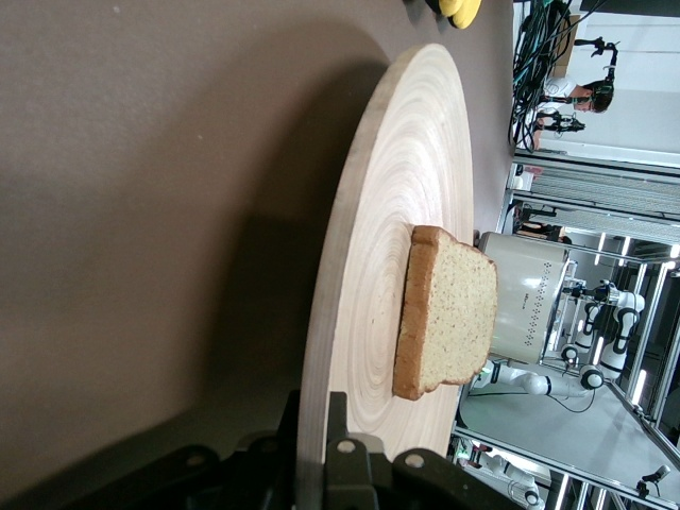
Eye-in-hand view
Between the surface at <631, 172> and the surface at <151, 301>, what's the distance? 57.9 inches
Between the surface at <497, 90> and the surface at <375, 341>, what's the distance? 22.9 inches
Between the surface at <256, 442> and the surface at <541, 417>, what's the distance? 103.9 inches
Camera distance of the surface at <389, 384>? 9.9 inches
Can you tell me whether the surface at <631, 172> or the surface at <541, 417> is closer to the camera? The surface at <631, 172>
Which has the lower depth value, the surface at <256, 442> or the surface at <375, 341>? The surface at <256, 442>
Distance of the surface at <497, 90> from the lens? 25.7 inches
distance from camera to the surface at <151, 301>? 4.2 inches
